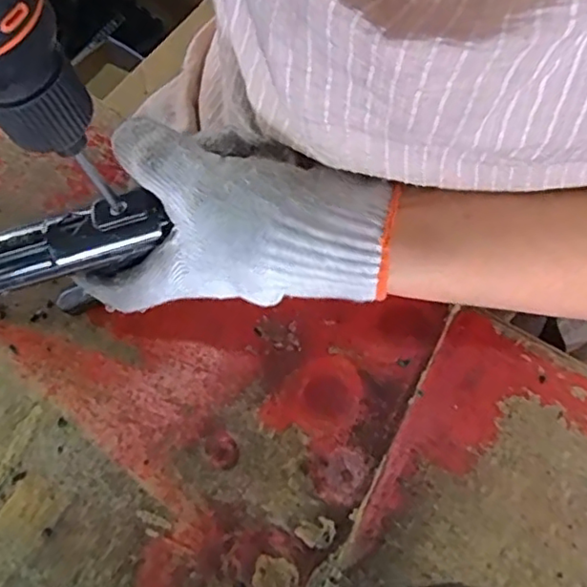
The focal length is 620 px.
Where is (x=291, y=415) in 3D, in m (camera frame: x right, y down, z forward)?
(-0.002, 0.063, 0.329)

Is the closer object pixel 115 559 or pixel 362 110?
pixel 362 110

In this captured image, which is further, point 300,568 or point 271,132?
point 300,568

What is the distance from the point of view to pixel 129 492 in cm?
31.4

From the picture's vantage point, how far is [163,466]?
31.9 centimetres

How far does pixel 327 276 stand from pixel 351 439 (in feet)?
0.370

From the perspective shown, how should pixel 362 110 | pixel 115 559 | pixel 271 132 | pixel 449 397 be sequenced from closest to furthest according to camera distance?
pixel 362 110 < pixel 271 132 < pixel 115 559 < pixel 449 397

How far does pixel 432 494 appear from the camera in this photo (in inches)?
12.74

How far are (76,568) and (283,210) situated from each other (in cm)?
19.9

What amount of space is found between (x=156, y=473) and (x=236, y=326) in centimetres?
8.4

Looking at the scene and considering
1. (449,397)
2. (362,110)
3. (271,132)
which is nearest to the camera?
(362,110)

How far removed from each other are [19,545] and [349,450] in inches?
6.55

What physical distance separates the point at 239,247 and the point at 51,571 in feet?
0.604

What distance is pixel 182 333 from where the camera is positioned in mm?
339

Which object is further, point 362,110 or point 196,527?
point 196,527

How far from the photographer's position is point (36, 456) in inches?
12.42

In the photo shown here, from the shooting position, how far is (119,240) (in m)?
0.276

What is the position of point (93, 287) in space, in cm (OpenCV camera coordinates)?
(-9.7, -0.3, 29.7)

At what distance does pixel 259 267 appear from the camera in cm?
25.2

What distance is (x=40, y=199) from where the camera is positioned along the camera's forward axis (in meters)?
0.353

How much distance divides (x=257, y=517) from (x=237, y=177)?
171 millimetres

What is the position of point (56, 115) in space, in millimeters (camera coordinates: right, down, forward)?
(-78, -59, 196)

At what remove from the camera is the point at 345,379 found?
338 mm
